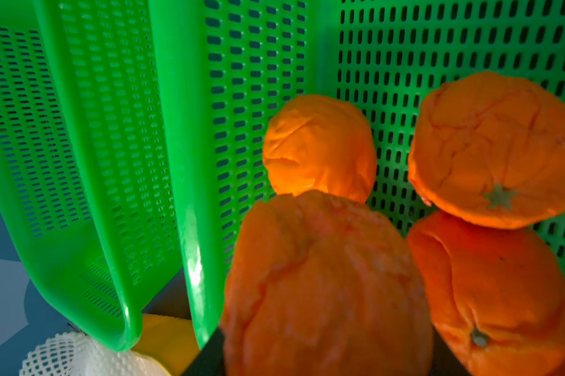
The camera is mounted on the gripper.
**Question:** Along the gripper's forward direction, how far do the fingertips have left to the orange located at (319, 147)? (Unit: m) Return JSON.
**Answer:** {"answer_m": 0.054}

**Question:** How far away from the fingertips is the green perforated basket located at (62, 101)? (Unit: m) Return JSON.
**Answer:** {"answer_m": 0.208}

**Question:** Using the camera on the wrist, should the hand be nudged up or down to point right at the orange located at (319, 147)? Return JSON.
**Answer:** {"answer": "up"}

